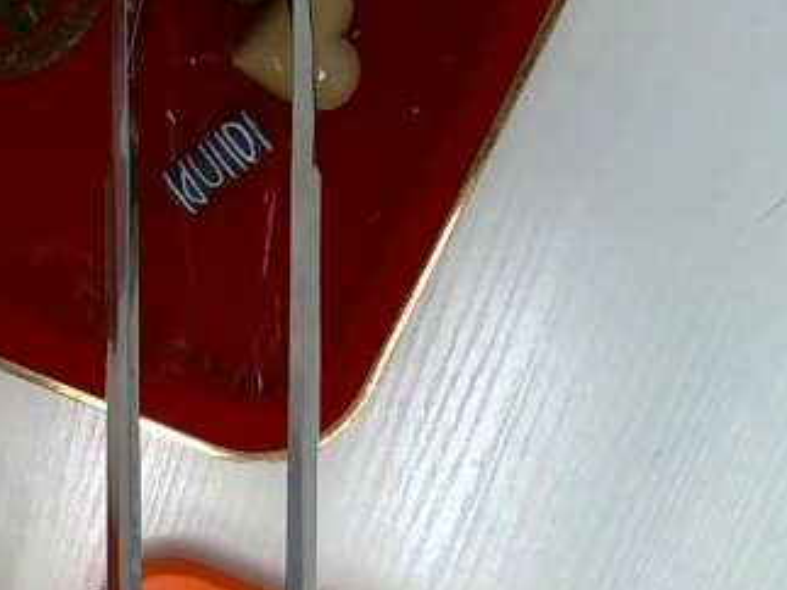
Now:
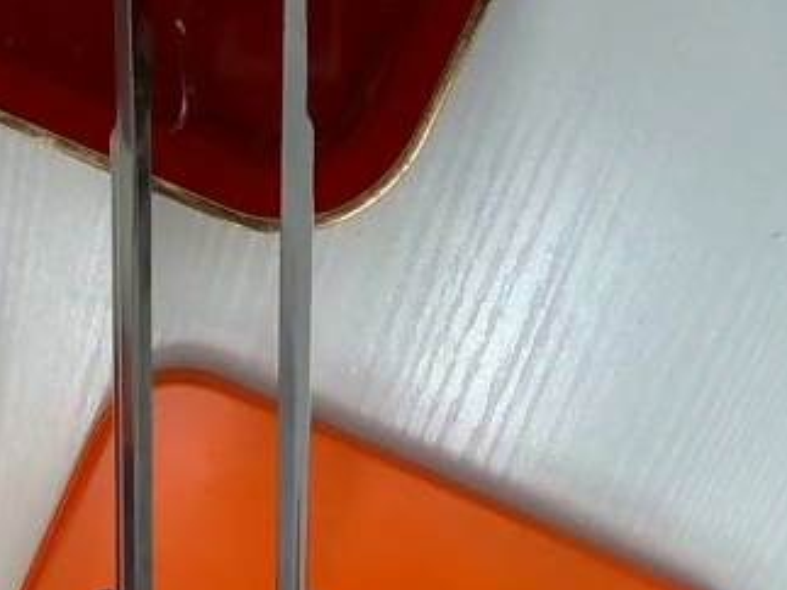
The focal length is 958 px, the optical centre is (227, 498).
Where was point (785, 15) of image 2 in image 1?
[653, 292]
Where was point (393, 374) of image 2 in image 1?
[348, 563]
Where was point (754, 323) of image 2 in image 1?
[645, 521]
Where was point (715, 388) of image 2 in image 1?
[617, 573]
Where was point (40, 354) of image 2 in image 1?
[51, 544]
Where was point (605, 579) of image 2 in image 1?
out of view
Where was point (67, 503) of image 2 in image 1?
out of view
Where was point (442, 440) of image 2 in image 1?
out of view
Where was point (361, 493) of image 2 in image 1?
out of view
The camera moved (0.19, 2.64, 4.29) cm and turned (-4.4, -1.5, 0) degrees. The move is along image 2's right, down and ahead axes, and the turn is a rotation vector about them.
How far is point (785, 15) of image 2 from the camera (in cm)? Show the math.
Same point in image 1: (653, 292)
Lens distortion: too large to triangulate
Depth ≈ 18.8 cm
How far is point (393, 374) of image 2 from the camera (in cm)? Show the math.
Same point in image 1: (348, 563)
Lens distortion: small
With the camera's turn undone = (348, 563) rotated by (4.4, 1.5, 0) degrees = (373, 489)
Disparity in y = 489 - 374 = 115 px
Pixels from centre = 489 - 498 = -9 px
Depth = (focal length · move down - pixels from centre · move ahead) / disparity = (958 · 2.64 - (-9) · 4.29) / 115 = (2529.12 - (-38.61)) / 115 = 2567.73 / 115 = 22.3 cm
